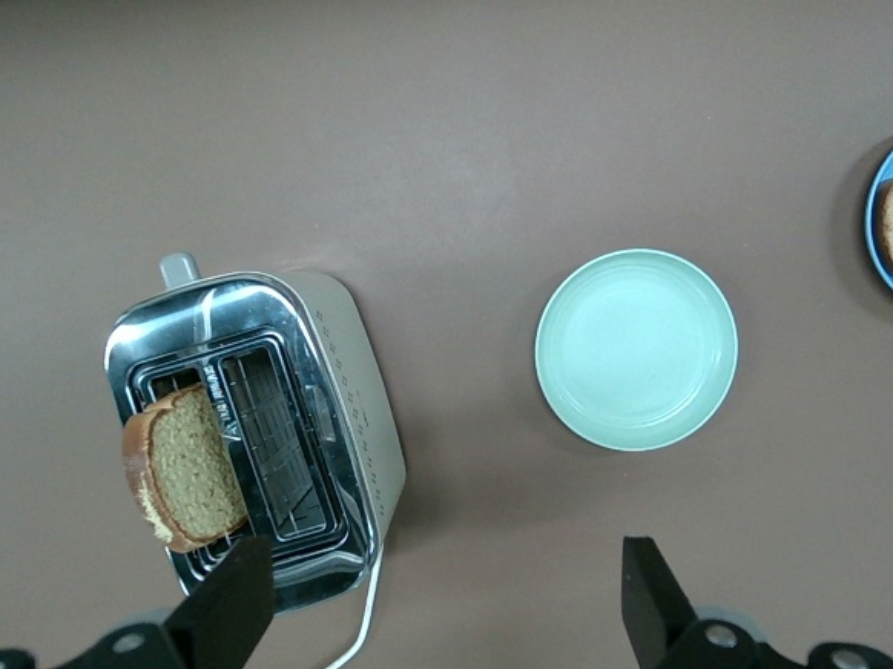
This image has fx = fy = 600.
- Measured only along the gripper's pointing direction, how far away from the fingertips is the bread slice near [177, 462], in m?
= 0.227
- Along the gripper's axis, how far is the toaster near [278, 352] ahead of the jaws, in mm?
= 252
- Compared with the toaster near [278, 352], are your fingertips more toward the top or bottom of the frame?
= bottom
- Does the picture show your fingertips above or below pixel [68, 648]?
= above
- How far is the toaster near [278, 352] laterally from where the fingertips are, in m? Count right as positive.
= -0.135
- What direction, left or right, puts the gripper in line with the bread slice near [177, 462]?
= left
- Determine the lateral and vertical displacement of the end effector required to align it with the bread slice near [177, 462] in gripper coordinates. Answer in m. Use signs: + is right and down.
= -0.197, 0.050
